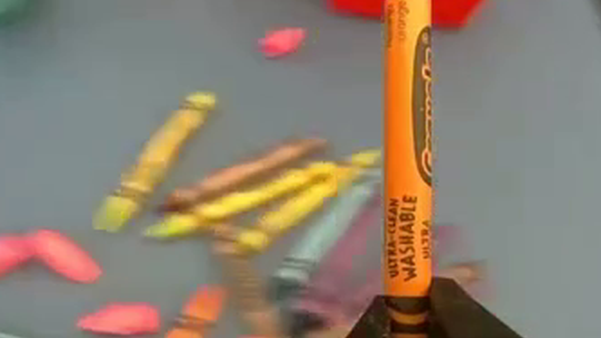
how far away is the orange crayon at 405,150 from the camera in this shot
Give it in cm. The orange crayon at 405,150 sits about 9.6cm away.
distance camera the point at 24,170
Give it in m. Maybe 0.274m.
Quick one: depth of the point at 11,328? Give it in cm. Approximately 23.0cm.
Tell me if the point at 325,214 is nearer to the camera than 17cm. No
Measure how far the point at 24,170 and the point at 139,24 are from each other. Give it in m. Best guess: 0.112m.
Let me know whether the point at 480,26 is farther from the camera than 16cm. Yes
